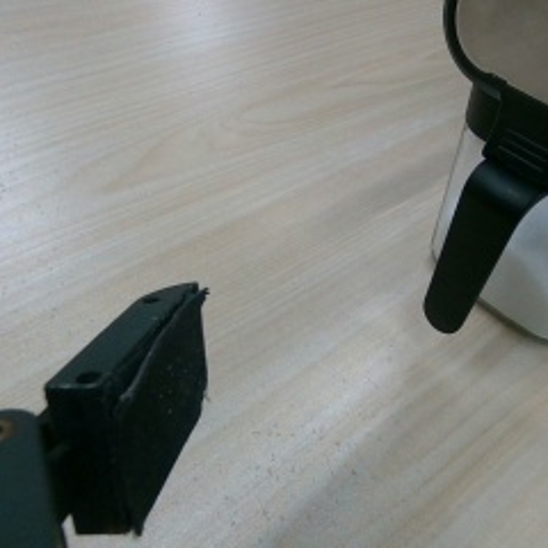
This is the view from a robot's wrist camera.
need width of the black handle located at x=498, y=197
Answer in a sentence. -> I'd say 1.7 cm.
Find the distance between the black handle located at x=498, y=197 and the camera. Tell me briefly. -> Looks like 13.5 cm.
